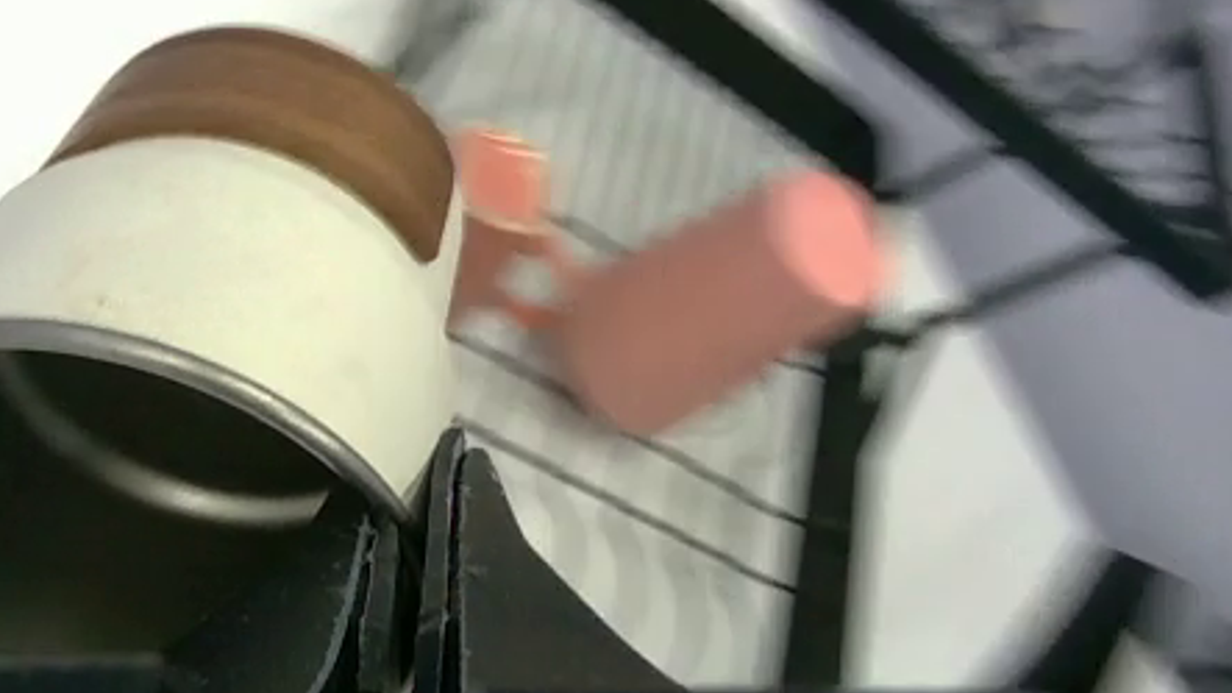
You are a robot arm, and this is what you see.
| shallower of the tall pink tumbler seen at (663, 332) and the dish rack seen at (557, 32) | the tall pink tumbler |
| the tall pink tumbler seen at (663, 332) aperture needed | 6.6 cm |
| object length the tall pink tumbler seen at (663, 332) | 14.5 cm |
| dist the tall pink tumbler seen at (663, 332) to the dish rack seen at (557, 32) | 23.5 cm |
